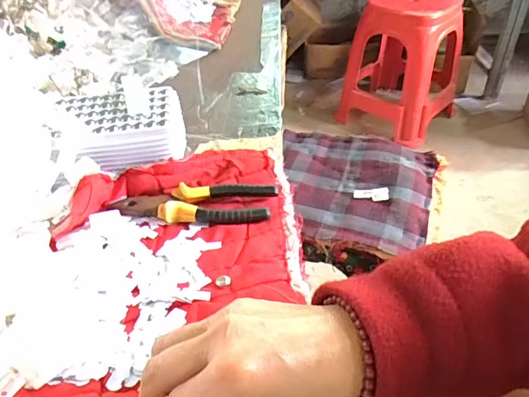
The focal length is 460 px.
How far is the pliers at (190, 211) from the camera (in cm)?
41.0
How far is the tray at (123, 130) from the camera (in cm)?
44.5
